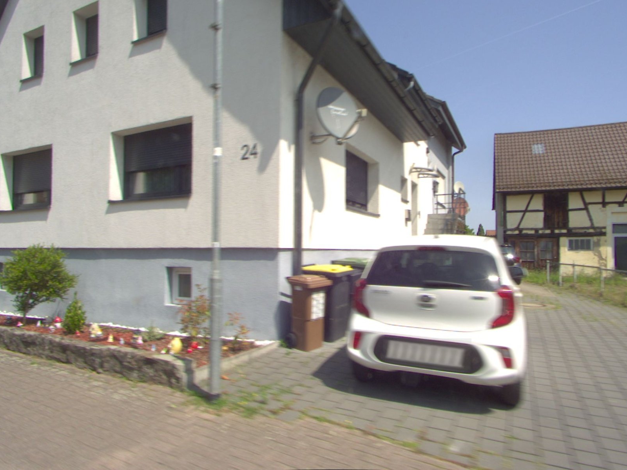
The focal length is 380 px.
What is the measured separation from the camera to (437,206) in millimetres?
15643

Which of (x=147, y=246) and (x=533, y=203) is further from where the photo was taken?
(x=533, y=203)

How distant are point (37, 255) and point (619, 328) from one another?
9.94m

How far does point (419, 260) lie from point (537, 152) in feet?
75.2

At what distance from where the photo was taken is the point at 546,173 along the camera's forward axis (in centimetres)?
2069

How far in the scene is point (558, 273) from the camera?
16316 mm

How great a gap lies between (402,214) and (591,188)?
13899 millimetres

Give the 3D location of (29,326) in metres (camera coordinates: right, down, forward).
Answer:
(-4.64, 1.45, 6.51)

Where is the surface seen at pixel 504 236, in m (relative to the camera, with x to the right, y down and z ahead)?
(10.52, 0.09, 20.66)

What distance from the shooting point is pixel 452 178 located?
18.5 m

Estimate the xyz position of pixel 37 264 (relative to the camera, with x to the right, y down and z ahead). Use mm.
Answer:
(-4548, 469, 6564)

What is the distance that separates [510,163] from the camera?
22076mm

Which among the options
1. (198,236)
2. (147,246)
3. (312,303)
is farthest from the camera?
(147,246)

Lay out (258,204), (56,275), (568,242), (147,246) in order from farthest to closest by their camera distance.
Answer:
(568,242) → (56,275) → (147,246) → (258,204)

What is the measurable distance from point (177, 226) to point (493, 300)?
15.9ft

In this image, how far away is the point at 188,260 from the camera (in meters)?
6.13

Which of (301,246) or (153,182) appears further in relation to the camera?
(153,182)

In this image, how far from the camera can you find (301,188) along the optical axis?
5.54 meters

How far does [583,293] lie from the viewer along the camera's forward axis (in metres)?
11.2

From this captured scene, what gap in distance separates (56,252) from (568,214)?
71.3 ft

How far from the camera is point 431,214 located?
48.9 ft

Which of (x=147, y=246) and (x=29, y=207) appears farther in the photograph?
(x=29, y=207)

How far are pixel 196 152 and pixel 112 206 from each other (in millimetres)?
2149
